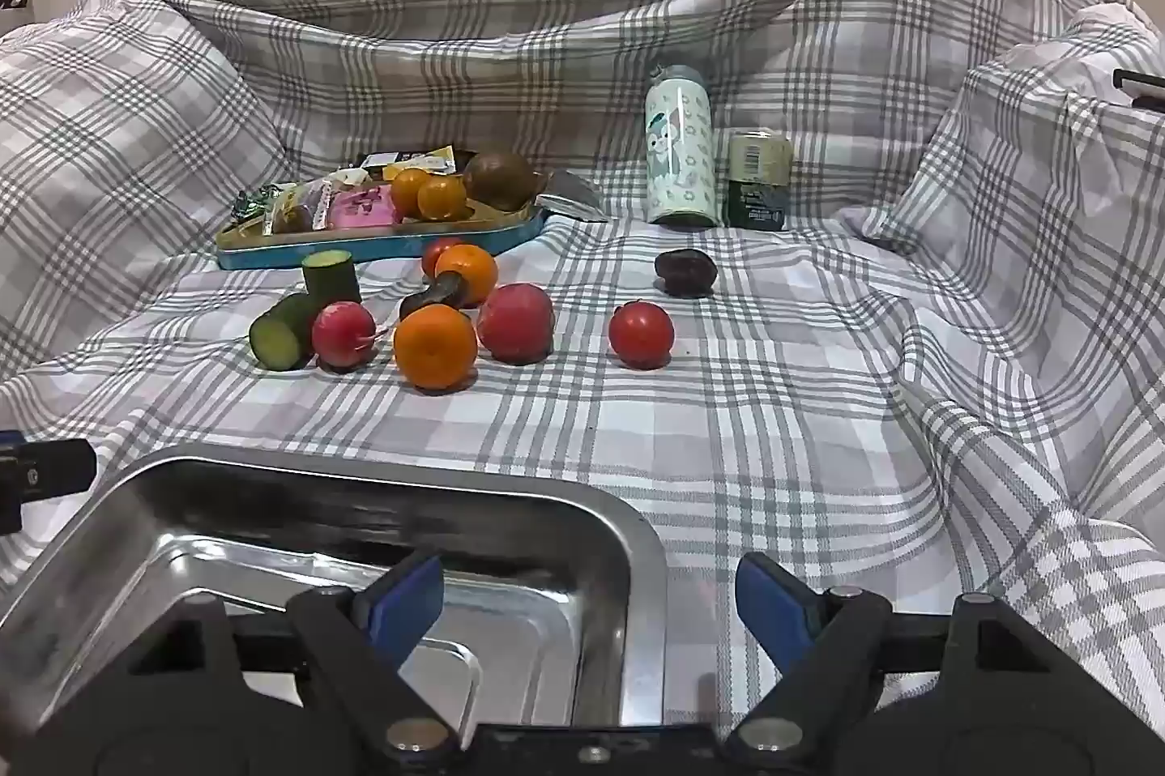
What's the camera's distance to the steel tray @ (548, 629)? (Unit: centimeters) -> 20.8 centimeters.
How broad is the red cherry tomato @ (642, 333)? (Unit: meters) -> 0.035 meters.
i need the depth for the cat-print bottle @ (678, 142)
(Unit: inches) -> 20.3 inches.
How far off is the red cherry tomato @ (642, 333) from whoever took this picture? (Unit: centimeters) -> 31.4 centimeters.
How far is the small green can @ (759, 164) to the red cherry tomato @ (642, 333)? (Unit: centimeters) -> 30.1 centimeters.
